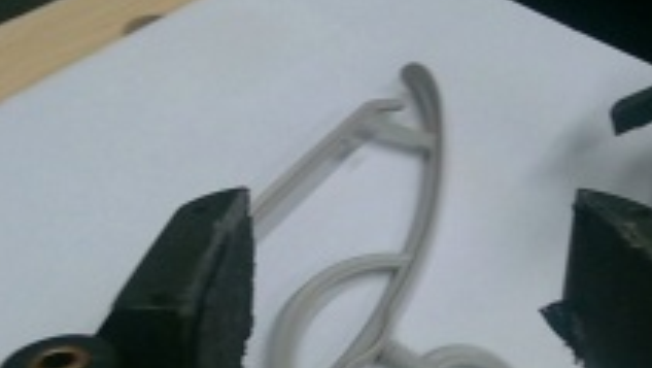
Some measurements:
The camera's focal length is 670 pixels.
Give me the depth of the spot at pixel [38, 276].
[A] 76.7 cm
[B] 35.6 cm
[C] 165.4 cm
B
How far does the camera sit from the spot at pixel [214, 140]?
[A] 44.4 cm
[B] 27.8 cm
A
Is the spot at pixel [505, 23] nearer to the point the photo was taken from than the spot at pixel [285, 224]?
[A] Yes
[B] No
B
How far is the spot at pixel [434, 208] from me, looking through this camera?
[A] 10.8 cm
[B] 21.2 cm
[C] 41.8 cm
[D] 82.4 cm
C
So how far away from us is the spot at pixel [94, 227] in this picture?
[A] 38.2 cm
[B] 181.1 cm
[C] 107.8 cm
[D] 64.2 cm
A
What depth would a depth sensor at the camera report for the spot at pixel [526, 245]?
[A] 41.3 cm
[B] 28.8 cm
A
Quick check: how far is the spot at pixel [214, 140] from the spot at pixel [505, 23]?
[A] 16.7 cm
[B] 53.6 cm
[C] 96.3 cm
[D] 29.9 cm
D
